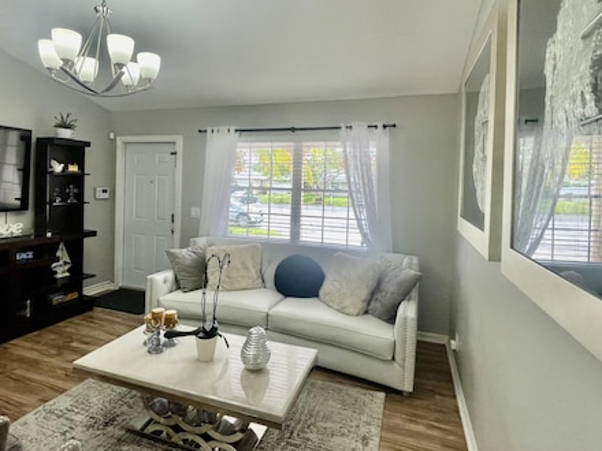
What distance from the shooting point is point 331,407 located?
2298mm

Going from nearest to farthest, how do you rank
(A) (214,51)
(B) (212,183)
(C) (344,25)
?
1. (C) (344,25)
2. (A) (214,51)
3. (B) (212,183)

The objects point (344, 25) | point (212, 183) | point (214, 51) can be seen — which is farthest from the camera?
point (212, 183)

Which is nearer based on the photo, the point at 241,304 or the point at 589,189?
the point at 589,189

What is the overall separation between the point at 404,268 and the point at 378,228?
23.0 inches

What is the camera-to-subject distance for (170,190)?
4.16 m

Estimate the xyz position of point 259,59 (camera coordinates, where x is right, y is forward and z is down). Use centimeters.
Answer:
(-36, 274, -142)

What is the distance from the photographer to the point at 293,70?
2.86 metres

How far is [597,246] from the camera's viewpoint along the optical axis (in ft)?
1.90

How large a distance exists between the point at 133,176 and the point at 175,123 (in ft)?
3.09

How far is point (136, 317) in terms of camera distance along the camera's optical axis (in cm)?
358

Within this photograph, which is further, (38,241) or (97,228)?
(97,228)

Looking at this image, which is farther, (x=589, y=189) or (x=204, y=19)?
(x=204, y=19)

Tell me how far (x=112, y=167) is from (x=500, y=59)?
14.6 ft

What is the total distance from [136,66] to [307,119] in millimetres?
1804

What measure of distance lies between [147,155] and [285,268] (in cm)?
245

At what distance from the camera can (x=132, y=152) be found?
4.25 m

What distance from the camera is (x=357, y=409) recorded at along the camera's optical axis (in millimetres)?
2297

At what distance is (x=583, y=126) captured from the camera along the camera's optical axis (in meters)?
0.60

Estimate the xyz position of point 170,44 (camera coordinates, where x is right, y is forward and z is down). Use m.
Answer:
(-1.08, 2.63, -1.50)

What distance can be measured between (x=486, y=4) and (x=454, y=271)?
2.03 meters

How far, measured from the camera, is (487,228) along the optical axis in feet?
4.13

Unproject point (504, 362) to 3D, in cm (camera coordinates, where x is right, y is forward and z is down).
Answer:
(77, 139, 51)
